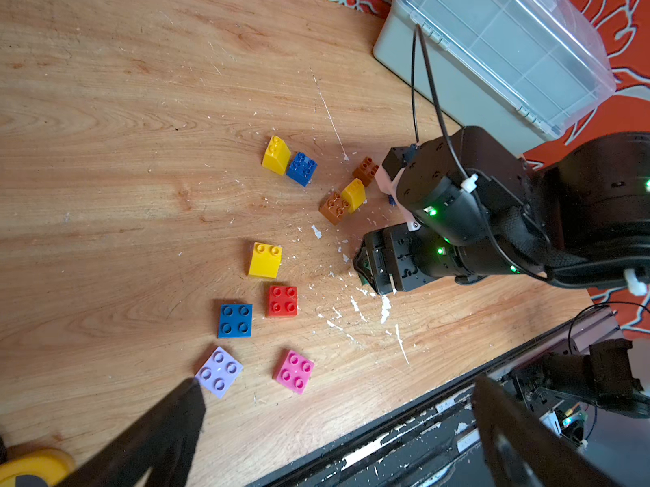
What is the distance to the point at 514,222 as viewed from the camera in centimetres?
17.5

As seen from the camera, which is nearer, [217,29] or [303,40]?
[217,29]

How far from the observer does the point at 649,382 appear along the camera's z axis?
0.319 m

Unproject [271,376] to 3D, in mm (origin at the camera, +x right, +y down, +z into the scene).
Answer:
(-57, 135, 302)

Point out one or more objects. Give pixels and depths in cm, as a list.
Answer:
- lilac brick (219, 372): 26.8 cm

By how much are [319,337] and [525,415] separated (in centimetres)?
27.7

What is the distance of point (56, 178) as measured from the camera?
11.17 inches

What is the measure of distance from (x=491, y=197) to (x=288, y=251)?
237mm

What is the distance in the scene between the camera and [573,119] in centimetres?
48.2

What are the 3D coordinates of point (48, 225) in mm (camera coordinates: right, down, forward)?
(-263, -16, 270)

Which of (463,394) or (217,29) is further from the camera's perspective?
(217,29)

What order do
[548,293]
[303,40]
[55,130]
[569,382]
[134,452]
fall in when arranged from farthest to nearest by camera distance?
[548,293], [303,40], [569,382], [55,130], [134,452]

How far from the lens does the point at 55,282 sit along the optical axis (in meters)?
0.259

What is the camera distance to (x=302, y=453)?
0.952 ft

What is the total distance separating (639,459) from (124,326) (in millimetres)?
827

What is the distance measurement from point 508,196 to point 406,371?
0.263 meters

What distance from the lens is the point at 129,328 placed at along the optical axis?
0.881 feet

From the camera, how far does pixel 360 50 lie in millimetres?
543
